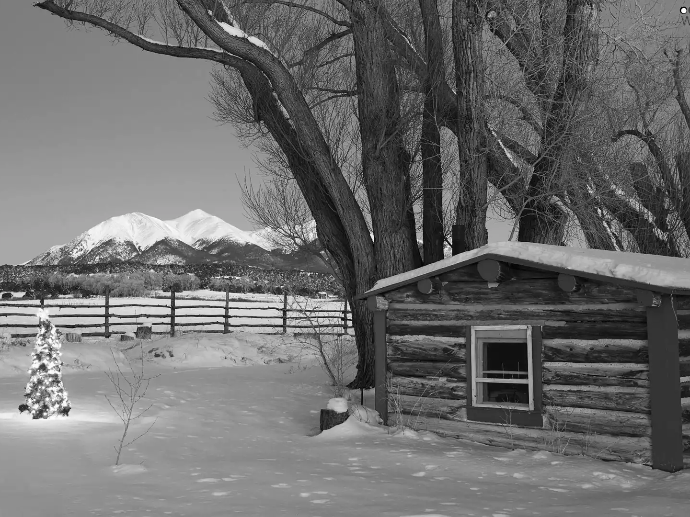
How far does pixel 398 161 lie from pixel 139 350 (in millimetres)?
9733

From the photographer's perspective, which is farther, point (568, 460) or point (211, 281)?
point (211, 281)

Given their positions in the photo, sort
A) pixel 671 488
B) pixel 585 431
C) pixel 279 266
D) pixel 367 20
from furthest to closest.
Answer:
pixel 279 266, pixel 367 20, pixel 585 431, pixel 671 488

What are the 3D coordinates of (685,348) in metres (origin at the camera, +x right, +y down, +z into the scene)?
(3.49, 0.93, 7.30)

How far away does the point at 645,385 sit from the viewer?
725 centimetres

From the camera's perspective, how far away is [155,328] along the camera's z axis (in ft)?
101

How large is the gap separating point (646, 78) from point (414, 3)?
542cm

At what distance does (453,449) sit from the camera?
314 inches

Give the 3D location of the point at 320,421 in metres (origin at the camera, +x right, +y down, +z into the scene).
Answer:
(-0.32, 2.17, 9.18)

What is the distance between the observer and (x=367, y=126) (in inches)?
464

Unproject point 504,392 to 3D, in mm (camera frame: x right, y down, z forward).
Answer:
(2306, 1945, 10142)

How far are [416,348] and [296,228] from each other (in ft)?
27.0

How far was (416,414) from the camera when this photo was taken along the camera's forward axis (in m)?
8.97

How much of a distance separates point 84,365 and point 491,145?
1094 centimetres

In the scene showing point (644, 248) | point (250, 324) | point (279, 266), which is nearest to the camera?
point (644, 248)

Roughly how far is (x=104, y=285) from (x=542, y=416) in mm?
33638

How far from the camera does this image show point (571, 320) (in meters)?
7.78

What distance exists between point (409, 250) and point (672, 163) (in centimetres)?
807

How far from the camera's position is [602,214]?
14.1 m

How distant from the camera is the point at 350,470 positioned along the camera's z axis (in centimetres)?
697

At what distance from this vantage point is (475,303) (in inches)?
333

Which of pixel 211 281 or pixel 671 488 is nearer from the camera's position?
pixel 671 488

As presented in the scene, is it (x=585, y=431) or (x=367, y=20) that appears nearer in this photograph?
(x=585, y=431)
